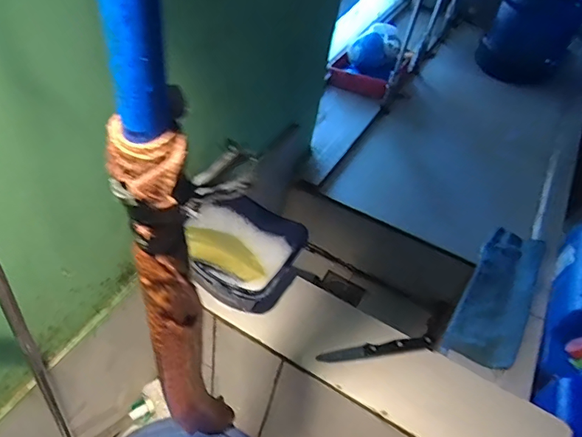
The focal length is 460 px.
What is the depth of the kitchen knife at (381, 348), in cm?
65.3
